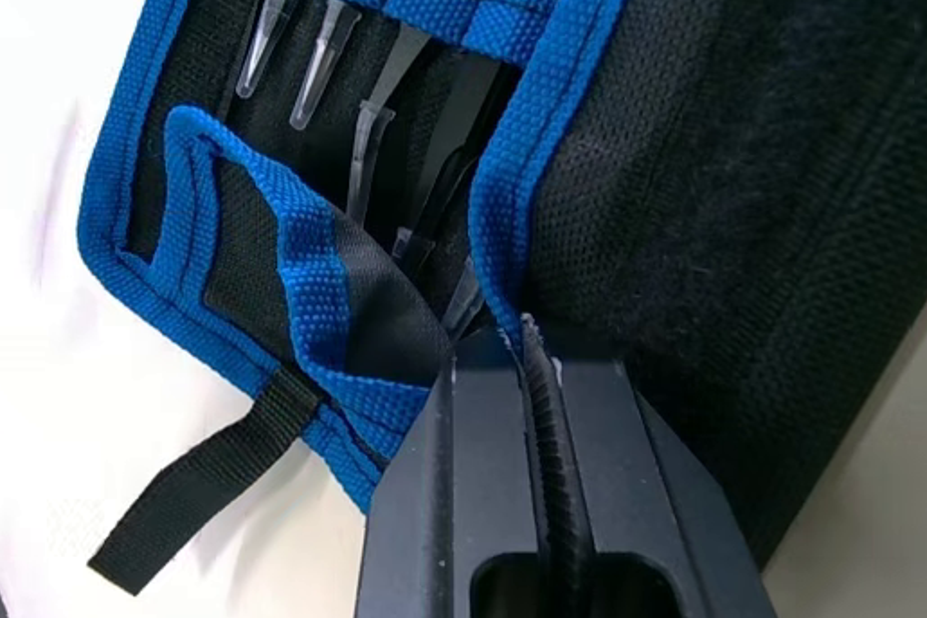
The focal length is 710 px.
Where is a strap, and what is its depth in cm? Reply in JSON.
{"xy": [188, 494], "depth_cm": 15.4}
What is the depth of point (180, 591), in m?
0.17
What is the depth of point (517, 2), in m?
0.10
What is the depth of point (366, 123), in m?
0.13
